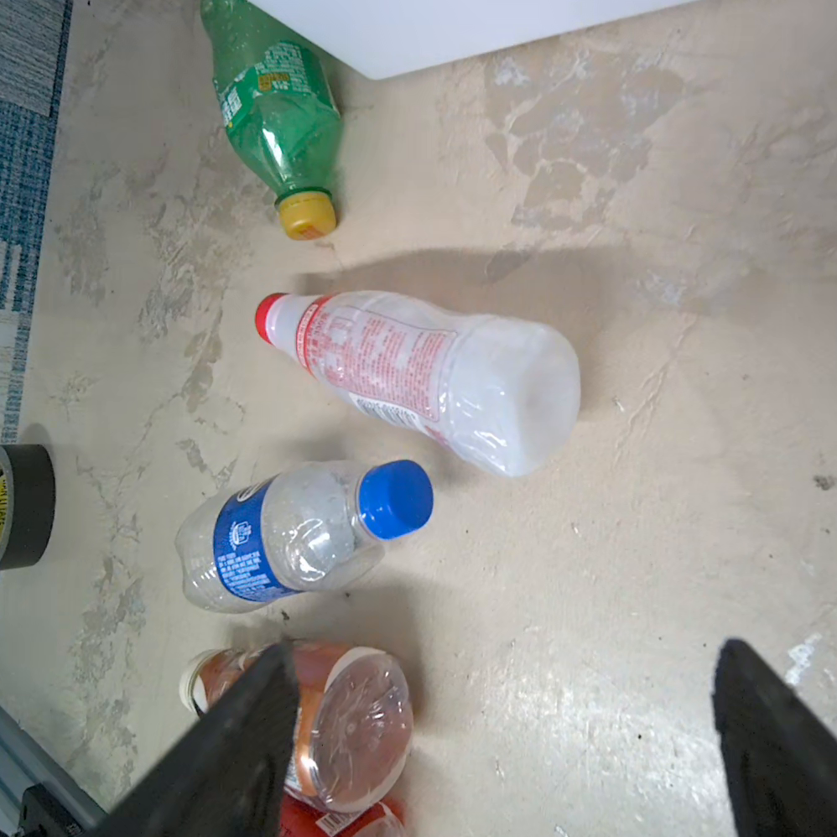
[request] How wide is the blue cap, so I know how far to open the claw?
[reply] 3cm.
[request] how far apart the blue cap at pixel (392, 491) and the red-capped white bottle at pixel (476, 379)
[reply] 7cm.
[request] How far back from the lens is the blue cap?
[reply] 24cm.
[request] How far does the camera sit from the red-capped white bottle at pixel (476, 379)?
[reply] 20cm.
